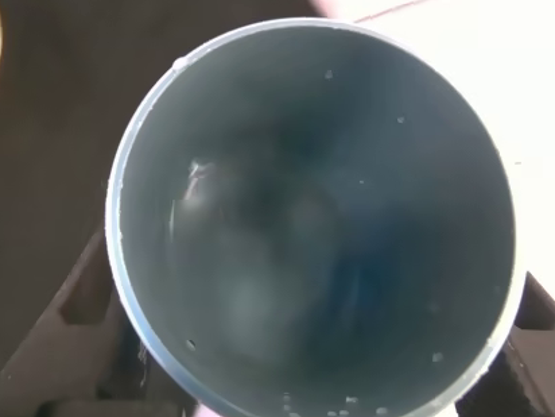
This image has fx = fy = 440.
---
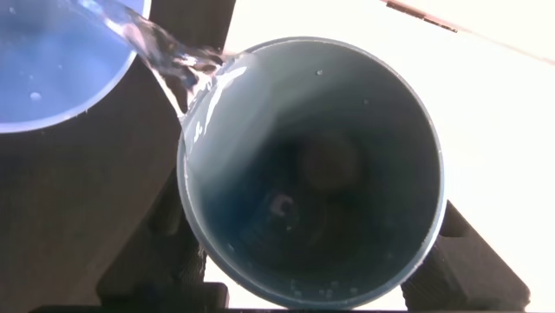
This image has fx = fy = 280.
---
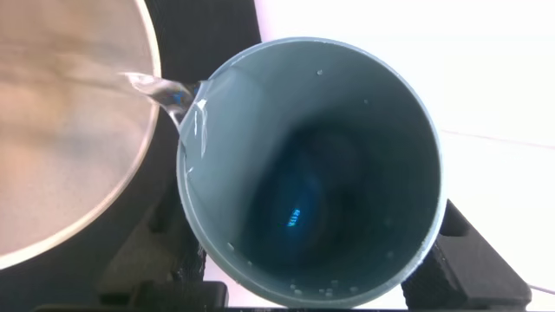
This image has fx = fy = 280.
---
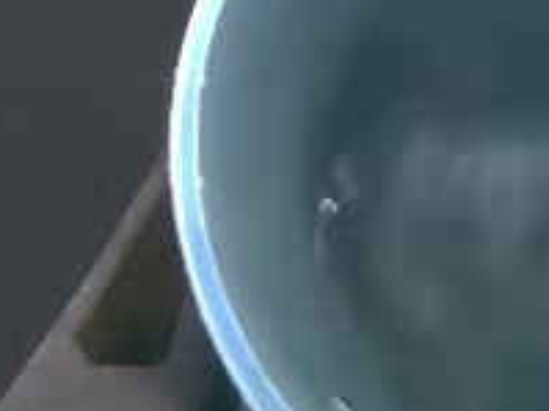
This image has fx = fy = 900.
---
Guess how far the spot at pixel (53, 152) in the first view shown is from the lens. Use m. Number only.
0.288

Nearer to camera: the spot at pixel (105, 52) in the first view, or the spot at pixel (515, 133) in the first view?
spot at pixel (105, 52) in the first view

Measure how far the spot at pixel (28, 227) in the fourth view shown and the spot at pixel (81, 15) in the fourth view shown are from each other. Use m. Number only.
0.094

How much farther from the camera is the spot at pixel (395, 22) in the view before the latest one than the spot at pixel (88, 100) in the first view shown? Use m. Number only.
0.062

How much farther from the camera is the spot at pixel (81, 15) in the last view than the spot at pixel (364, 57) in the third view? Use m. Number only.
0.319

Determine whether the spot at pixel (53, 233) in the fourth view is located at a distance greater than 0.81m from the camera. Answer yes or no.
no

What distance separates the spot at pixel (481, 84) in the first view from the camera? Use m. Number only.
0.469

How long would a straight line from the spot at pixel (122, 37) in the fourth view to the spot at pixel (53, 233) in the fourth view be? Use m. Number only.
0.091

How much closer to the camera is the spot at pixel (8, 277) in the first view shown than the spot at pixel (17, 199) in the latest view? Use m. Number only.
0.102

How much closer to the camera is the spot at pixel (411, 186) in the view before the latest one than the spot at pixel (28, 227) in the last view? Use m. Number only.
0.282

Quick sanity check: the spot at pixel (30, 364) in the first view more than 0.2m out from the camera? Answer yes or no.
no

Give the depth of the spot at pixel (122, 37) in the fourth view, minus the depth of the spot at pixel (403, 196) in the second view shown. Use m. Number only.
0.315

